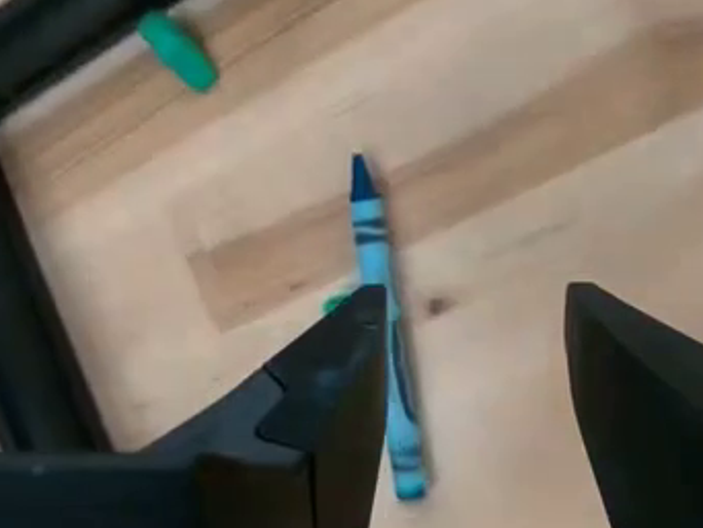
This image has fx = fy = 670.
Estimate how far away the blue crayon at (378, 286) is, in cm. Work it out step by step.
Real size ~ 9.3 cm
Endpoints: (357, 154), (413, 497)
Size in the image = sqrt((413 - 357)**2 + (497 - 154)**2) = 348 px
Distance = focal length * real size / size in the image = 670 * 9.3 / 348 = 17.9 cm
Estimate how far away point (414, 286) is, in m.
0.178
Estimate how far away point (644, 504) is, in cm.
7.8
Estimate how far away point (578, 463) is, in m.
0.168
